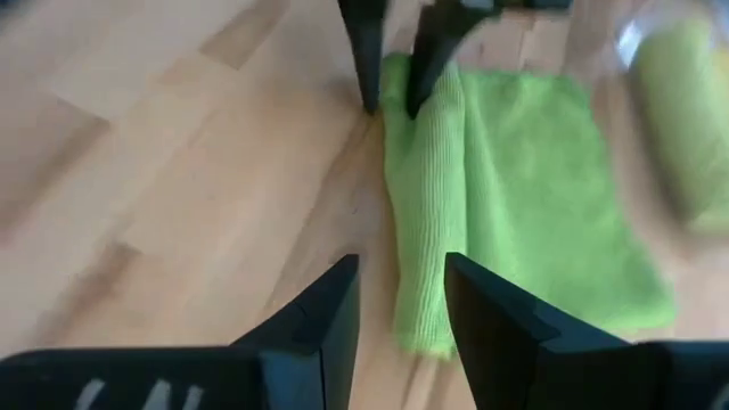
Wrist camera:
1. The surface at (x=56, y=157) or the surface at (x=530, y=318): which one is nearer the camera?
The surface at (x=530, y=318)
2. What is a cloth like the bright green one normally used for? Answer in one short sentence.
A cloth like that is normally used for wiping and cleaning surfaces.
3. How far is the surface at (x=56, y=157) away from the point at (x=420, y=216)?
202 mm
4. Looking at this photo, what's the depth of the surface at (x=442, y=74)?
247 mm
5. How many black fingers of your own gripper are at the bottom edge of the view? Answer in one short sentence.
There are two black fingers at the bottom edge.
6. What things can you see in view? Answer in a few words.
Green cloths, black gripper fingers, a wooden surface
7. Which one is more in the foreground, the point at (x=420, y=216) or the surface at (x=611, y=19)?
The point at (x=420, y=216)
